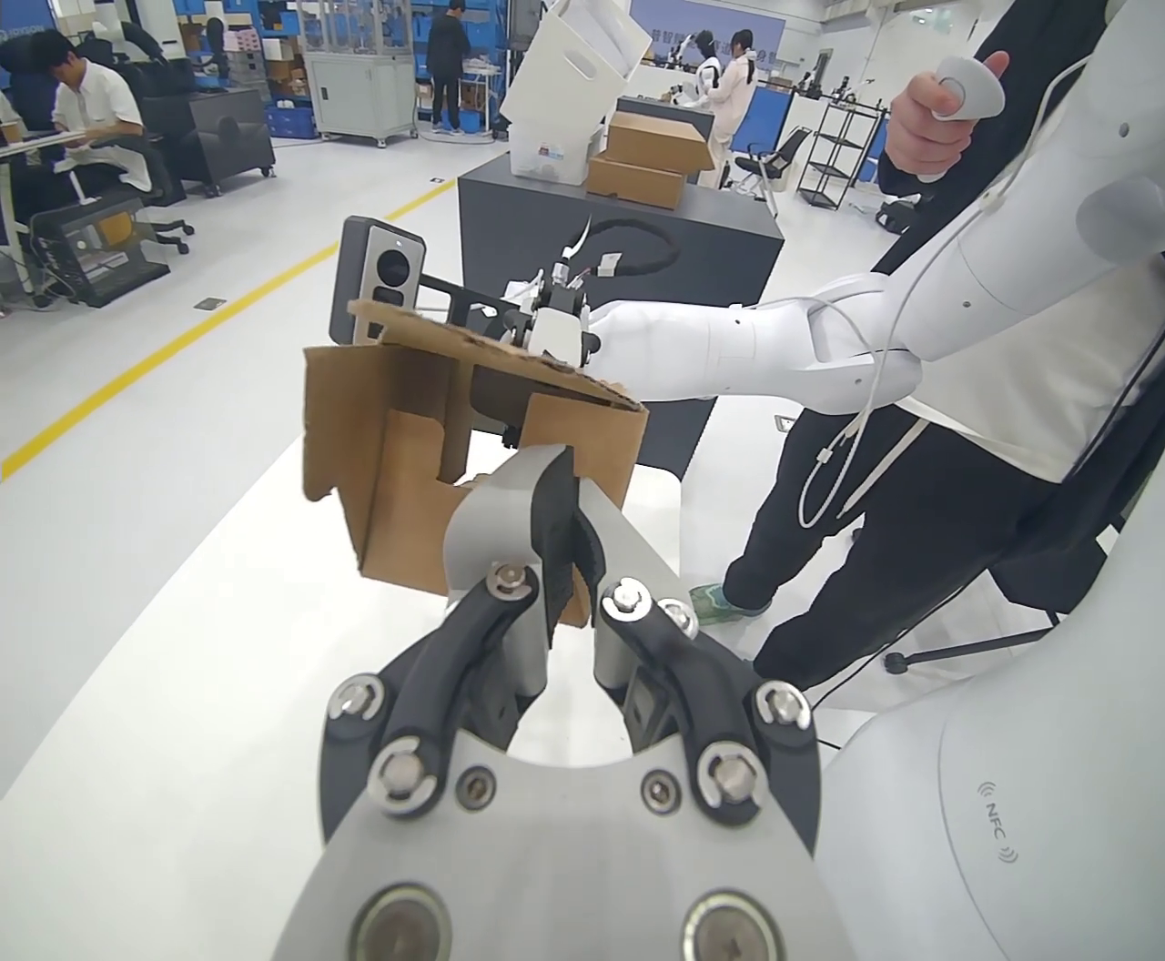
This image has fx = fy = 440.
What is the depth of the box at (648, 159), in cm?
96.5
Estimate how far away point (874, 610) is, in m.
0.719
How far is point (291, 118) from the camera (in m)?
4.650
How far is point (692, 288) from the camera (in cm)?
102.7
